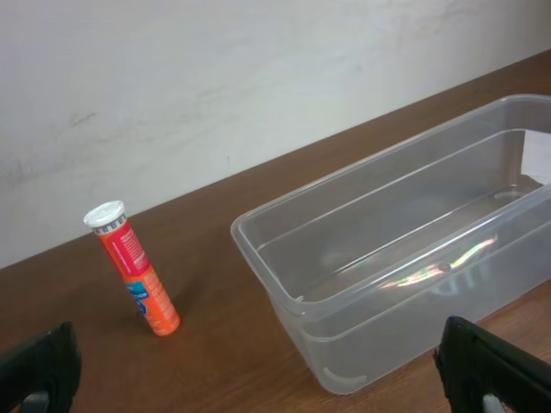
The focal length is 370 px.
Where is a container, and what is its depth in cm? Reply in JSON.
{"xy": [405, 244], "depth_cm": 36.9}
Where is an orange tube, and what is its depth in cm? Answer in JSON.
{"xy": [107, 221], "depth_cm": 29.1}
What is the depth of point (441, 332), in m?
0.263
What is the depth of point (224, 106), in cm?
59.1
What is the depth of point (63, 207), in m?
0.574
